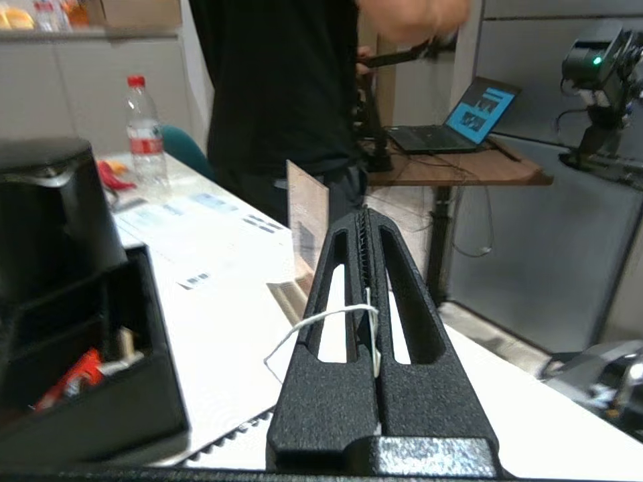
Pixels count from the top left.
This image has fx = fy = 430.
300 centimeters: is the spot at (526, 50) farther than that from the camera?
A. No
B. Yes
A.

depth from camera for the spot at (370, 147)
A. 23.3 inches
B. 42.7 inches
B.

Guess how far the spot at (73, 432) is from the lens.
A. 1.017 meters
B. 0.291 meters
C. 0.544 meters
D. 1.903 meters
B.

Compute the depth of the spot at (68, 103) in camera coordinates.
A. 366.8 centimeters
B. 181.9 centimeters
B.

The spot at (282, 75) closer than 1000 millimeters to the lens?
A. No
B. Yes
B.

